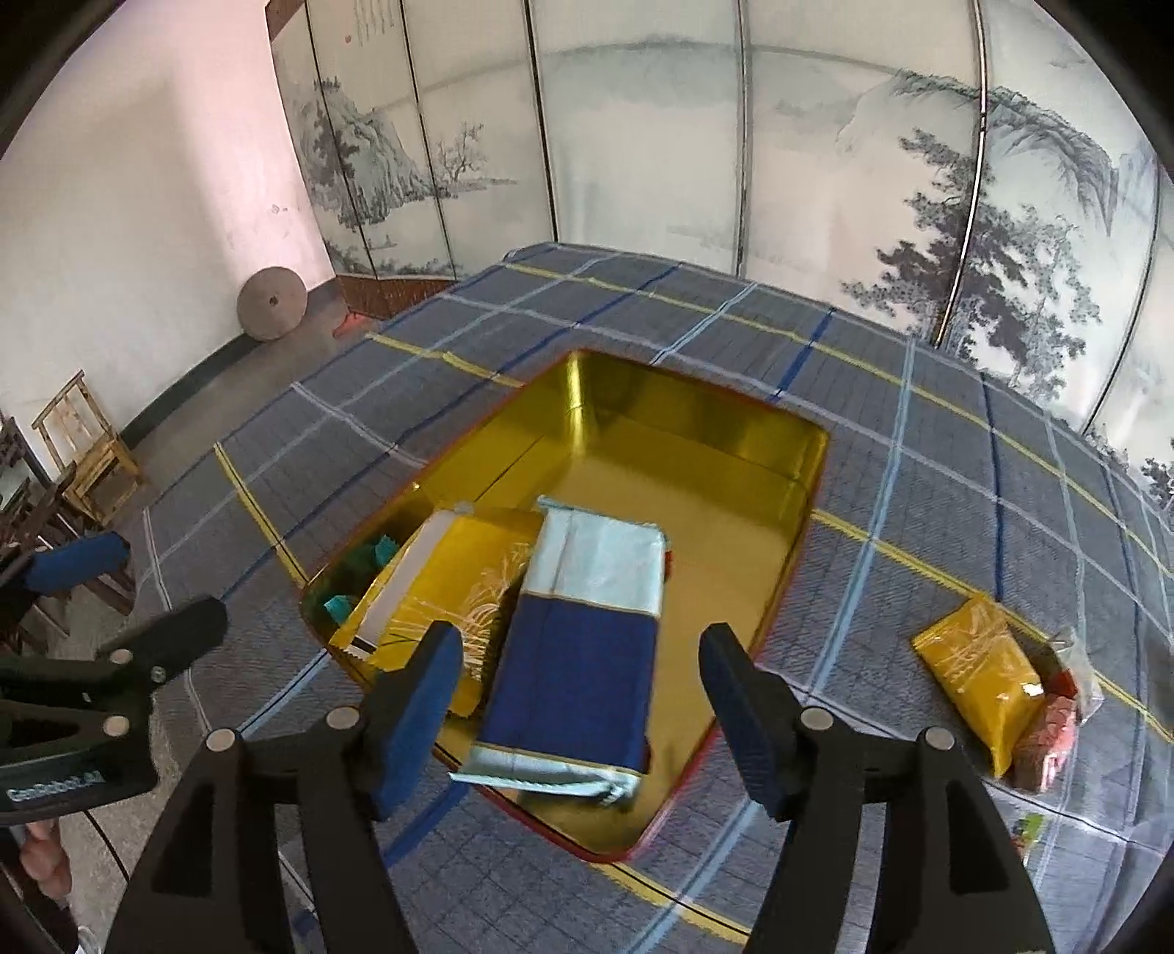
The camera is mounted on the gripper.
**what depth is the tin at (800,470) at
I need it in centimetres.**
24.7 centimetres or so.

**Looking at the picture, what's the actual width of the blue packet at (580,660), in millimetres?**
About 53 millimetres across.

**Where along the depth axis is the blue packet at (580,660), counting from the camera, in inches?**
5.8 inches or so.

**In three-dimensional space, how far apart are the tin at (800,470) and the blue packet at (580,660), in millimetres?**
Looks like 182 millimetres.

